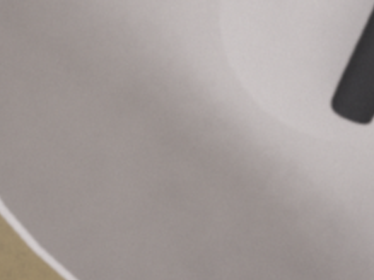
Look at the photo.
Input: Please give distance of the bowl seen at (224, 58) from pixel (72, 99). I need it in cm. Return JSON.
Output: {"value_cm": 4.6}
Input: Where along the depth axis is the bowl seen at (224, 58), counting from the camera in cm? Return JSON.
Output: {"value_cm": 19.3}
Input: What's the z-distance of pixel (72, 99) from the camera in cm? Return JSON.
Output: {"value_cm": 18.6}
